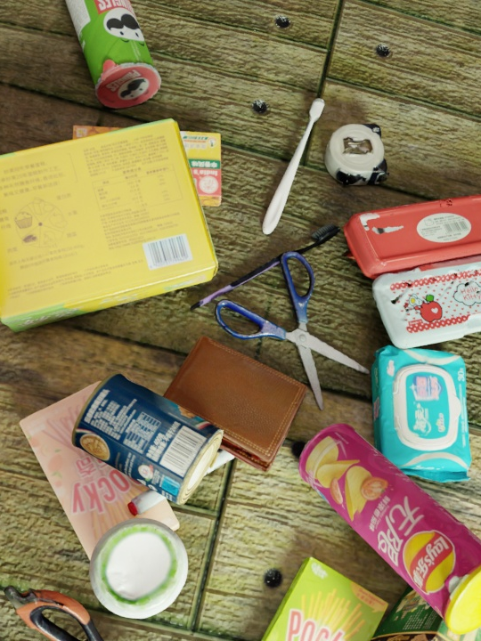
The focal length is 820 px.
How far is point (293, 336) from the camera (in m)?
0.830
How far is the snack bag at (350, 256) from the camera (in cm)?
87.3
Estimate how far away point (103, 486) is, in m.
0.740
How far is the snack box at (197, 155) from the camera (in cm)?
86.7
